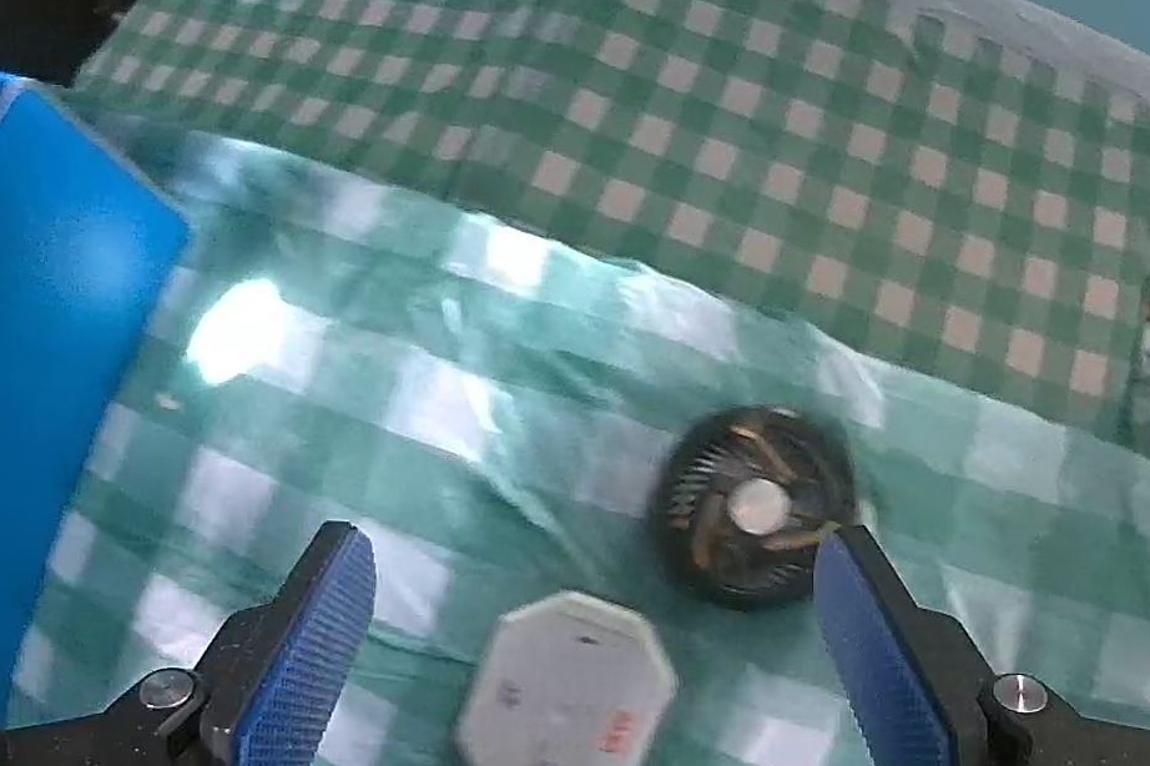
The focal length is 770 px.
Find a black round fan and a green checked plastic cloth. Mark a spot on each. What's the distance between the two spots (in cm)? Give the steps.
Black round fan: pixel (747, 500), depth: about 20.1 cm
Green checked plastic cloth: pixel (796, 145), depth: about 63.6 cm
Difference across the image: about 25.1 cm
Depth difference = 63.6 - 20.1 = 43.5 cm
Distance = sqrt(difference across the image^2 + depth difference^2) = sqrt(25.1^2 + 43.5^2) = 50.2 cm
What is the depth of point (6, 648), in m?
0.219
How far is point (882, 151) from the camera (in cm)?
62.6
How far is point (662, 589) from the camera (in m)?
0.222
